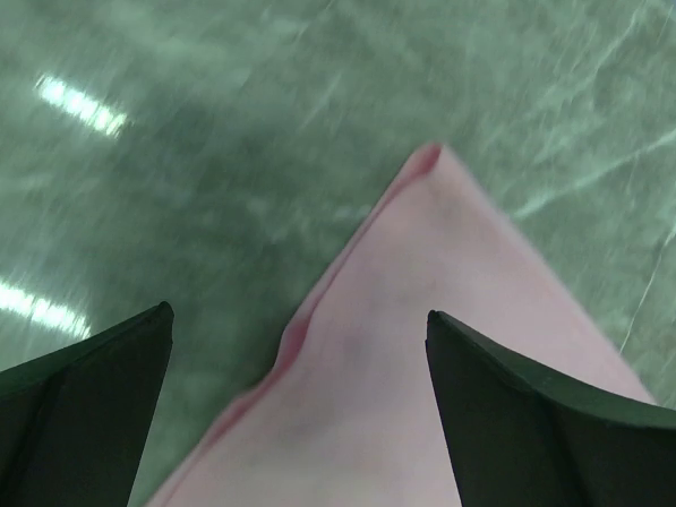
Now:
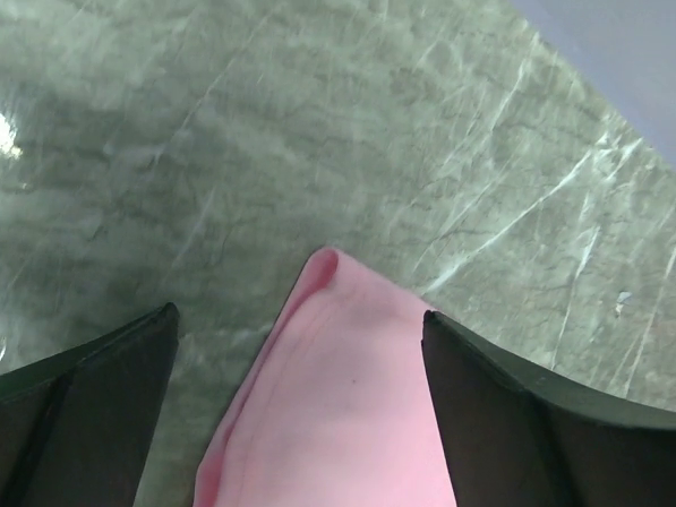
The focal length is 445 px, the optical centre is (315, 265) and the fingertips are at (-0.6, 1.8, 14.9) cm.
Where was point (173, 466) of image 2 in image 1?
[263, 323]
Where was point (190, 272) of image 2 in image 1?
[310, 141]
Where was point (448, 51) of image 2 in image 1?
out of view
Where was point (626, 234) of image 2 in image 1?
out of view
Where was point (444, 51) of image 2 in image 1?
out of view
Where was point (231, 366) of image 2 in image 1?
[329, 238]
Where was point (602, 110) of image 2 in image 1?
out of view
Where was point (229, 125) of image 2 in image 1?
[362, 17]
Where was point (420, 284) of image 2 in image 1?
[508, 207]
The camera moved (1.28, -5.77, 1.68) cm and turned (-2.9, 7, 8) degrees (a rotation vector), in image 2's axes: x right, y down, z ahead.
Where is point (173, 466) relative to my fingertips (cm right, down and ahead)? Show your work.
Same point in image 1: (263, 323)
Lens distortion: small
With the camera's turn undone = (263, 323) rotated by (2.9, -7, -8) degrees = (215, 312)
Shift in y = 312 - 466 = -154 px
Pixels from centre = 312 - 265 = 47 px
Depth = (focal length * move down - pixels from centre * move ahead) / shift = (445 * (-5.77) - 47 * 1.68) / (-154) = (-2567.65 - 78.96) / (-154) = -2646.61 / (-154) = 17.2 cm
Right of the camera = (x - centre x) * depth / focal length = (173 - 315) * 17.2 / 445 = -5.5 cm
Down from the camera = (y - centre y) * depth / focal length = (466 - 265) * 17.2 / 445 = 7.8 cm
Offset = (right, down, depth) - fingertips = (-5.5, 7.8, 17.2) - (-0.6, 1.8, 14.9) = (-4.9, 6.0, 2.3) cm
Is that point where the fingertips would close? no
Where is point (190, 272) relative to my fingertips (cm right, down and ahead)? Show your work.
Same point in image 1: (310, 141)
Lens distortion: small
With the camera's turn undone = (310, 141) rotated by (2.9, -7, -8) degrees = (236, 121)
Shift in y = 121 - 272 = -151 px
Pixels from centre = 121 - 265 = -144 px
Depth = (focal length * move down - pixels from centre * move ahead) / shift = (445 * (-5.77) - (-144) * 1.68) / (-151) = (-2567.65 - (-241.92)) / (-151) = -2325.73 / (-151) = 15.4 cm
Right of the camera = (x - centre x) * depth / focal length = (190 - 315) * 15.4 / 445 = -4.3 cm
Down from the camera = (y - centre y) * depth / focal length = (272 - 265) * 15.4 / 445 = 0.2 cm
Offset = (right, down, depth) - fingertips = (-4.3, 0.2, 15.4) - (-0.6, 1.8, 14.9) = (-3.7, -1.6, 0.5) cm
Is that point where the fingertips would close? maybe
